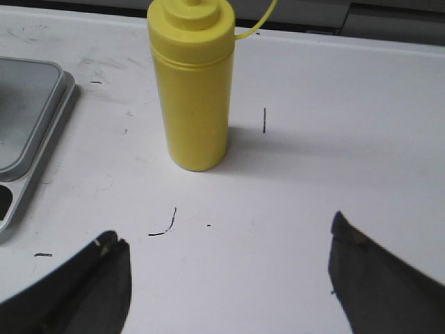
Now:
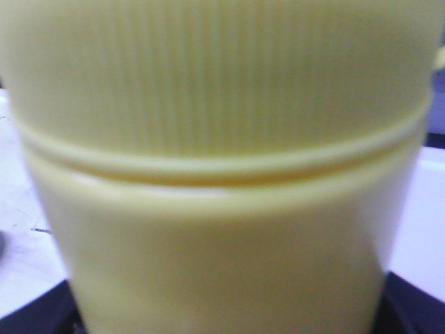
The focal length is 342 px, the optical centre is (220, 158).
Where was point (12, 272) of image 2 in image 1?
[90, 99]
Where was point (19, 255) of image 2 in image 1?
[90, 92]
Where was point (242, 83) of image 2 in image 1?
out of view
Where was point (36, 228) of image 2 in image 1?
[94, 80]
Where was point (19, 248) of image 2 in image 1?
[89, 89]
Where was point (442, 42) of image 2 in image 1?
out of view
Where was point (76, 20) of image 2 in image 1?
out of view
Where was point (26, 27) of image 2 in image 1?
out of view
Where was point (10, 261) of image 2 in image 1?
[87, 95]
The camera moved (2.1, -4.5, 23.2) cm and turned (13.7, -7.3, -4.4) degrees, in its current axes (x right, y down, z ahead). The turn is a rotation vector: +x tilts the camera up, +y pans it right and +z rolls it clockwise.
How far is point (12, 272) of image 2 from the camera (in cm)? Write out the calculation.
In image 1: (90, 99)
Lens distortion: small
Corrected for the turn = (90, 99) rotated by (-13.7, 7.3, 4.4) degrees = (141, 174)
Disparity in x = 141 - 12 = 129 px
Pixels from centre = 141 - 220 = -79 px
Depth = (focal length * move right - pixels from centre * move ahead) / disparity = (342 * 2.1 - (-79) * 23.2) / 129 = (718.2 - (-1832.8)) / 129 = 2551 / 129 = 19.8 cm
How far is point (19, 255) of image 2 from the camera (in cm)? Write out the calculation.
In image 1: (90, 92)
Lens distortion: small
Corrected for the turn = (90, 92) rotated by (-13.7, 7.3, 4.4) degrees = (142, 168)
Disparity in x = 142 - 19 = 123 px
Pixels from centre = 142 - 220 = -78 px
Depth = (focal length * move right - pixels from centre * move ahead) / disparity = (342 * 2.1 - (-78) * 23.2) / 123 = (718.2 - (-1809.6)) / 123 = 2527.8 / 123 = 20.6 cm
